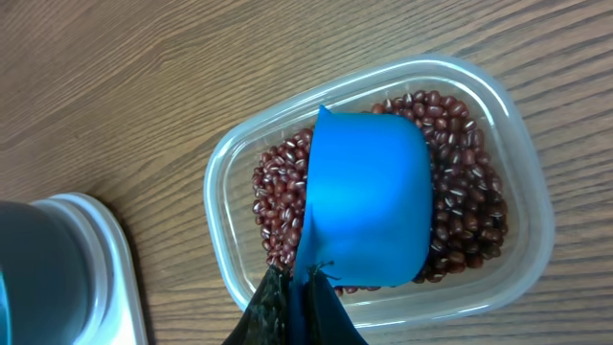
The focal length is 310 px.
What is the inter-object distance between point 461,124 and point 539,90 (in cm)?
7.0

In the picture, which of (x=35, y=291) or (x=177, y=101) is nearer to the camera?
(x=35, y=291)

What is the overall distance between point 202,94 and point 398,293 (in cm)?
21.7

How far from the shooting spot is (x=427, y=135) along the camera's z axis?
157 mm

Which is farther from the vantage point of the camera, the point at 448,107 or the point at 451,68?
the point at 448,107

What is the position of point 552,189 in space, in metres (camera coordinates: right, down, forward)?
(0.142, 0.011, 0.176)

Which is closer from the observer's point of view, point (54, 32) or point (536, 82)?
point (536, 82)

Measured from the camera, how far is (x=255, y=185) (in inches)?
7.66

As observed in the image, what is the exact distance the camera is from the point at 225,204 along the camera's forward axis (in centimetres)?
17.8

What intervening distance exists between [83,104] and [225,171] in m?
0.248

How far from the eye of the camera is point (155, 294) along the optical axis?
28.8 centimetres

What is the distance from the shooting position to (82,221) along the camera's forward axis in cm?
27.2

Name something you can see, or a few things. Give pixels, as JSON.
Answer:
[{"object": "clear tub", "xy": [231, 259]}, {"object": "blue scoop", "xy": [369, 195]}, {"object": "dark red-brown beans", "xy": [279, 195]}]

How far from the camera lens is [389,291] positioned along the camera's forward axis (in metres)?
0.152

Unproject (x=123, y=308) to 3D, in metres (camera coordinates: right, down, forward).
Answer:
(-0.161, 0.122, 0.274)

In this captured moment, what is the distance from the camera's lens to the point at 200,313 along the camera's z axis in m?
0.269

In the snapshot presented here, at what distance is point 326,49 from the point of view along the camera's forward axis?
0.225 metres

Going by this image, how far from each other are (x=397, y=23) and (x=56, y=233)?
30.2 centimetres
